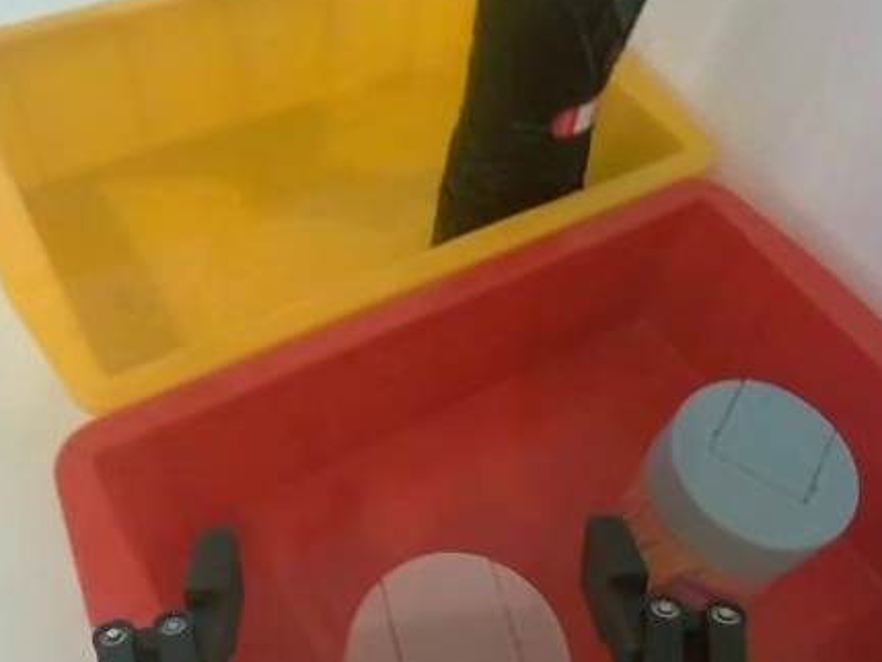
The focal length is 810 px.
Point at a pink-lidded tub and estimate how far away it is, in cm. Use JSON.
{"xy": [457, 650], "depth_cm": 17.6}
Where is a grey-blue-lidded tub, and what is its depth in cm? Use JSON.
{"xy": [747, 482], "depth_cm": 20.4}
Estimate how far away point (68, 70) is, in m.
0.316
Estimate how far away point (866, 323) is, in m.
0.256
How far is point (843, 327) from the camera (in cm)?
25.5
